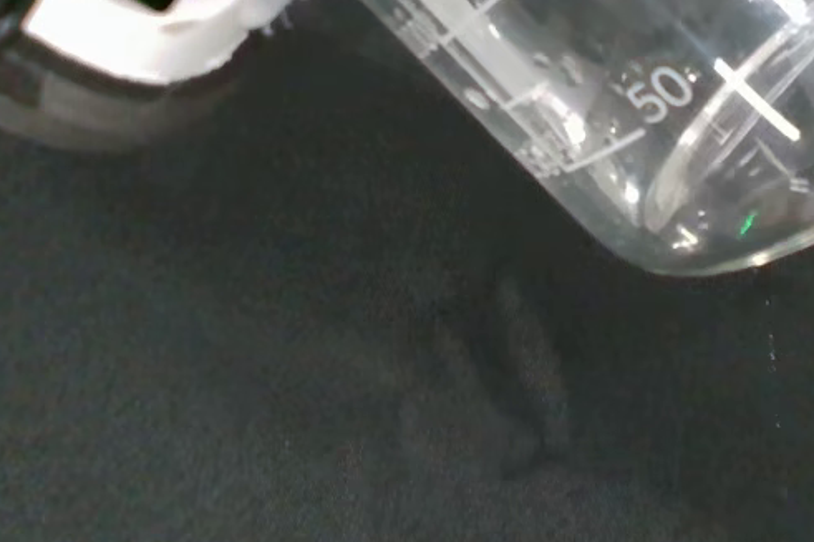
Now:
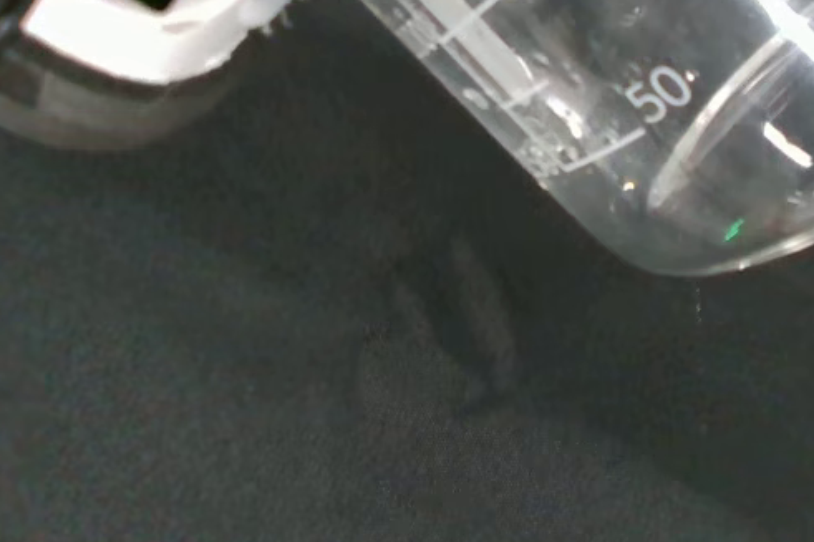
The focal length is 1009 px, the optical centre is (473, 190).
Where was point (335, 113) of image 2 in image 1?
[374, 152]
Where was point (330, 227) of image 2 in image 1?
[370, 271]
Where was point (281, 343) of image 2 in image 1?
[319, 395]
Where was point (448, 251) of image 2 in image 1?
[494, 294]
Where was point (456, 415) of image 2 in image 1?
[505, 474]
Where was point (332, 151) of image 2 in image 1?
[371, 191]
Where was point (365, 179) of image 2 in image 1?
[406, 220]
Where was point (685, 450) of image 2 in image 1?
[763, 516]
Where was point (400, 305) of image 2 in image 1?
[443, 353]
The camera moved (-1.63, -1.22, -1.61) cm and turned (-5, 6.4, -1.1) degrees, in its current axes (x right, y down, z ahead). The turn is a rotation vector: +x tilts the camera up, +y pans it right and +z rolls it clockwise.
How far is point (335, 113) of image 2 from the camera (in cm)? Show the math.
Match in image 1: (374, 152)
Lens distortion: small
Corrected for the turn = (374, 152) rotated by (5, -6.4, 1.1) degrees = (259, 59)
Shift in x = 259 - 335 = -76 px
Pixels from centre = 259 - 473 = -214 px
Depth = (focal length * move right - pixels from centre * move ahead) / shift = (1009 * (-1.63) - (-214) * (-1.61)) / (-76) = (-1644.67 - 344.54) / (-76) = -1989.21 / (-76) = 26.2 cm
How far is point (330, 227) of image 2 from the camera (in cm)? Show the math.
Match in image 1: (370, 271)
Lens distortion: small
Corrected for the turn = (370, 271) rotated by (5, -6.4, 1.1) degrees = (254, 180)
Shift in x = 254 - 330 = -76 px
Pixels from centre = 254 - 473 = -219 px
Depth = (focal length * move right - pixels from centre * move ahead) / shift = (1009 * (-1.63) - (-219) * (-1.61)) / (-76) = (-1644.67 - 352.59) / (-76) = -1997.26 / (-76) = 26.3 cm
